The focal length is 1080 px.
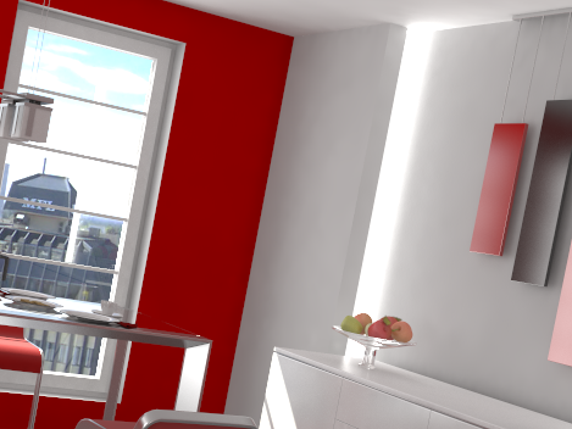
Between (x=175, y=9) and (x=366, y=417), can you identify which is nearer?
(x=366, y=417)

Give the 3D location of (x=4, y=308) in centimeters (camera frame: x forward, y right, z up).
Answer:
(351, -93, -31)

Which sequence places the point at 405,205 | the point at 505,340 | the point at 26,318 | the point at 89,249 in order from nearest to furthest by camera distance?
1. the point at 26,318
2. the point at 505,340
3. the point at 405,205
4. the point at 89,249

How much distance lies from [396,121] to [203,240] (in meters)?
1.32

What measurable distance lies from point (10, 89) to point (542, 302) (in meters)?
2.97

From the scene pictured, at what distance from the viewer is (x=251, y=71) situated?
6.43 m

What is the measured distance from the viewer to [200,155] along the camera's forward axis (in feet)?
20.6

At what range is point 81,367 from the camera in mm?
6130

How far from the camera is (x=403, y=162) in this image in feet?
19.0

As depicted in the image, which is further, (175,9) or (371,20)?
(175,9)

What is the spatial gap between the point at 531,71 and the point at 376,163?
0.99 metres

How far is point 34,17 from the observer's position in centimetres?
584

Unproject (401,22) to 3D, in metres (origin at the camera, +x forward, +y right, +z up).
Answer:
(5.70, 0.58, 0.98)

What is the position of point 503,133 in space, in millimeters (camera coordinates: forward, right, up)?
(5109, 980, 365)

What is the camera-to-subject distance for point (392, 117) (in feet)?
19.5

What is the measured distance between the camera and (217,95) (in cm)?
632

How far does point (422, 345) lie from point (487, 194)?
0.82 meters

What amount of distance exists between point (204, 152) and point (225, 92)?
1.23ft

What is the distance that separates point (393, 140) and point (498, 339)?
4.54ft

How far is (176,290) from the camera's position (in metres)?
6.27

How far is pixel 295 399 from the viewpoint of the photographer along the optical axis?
5021 millimetres

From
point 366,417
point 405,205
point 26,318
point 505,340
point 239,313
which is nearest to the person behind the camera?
point 26,318

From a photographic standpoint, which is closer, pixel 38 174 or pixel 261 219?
pixel 38 174
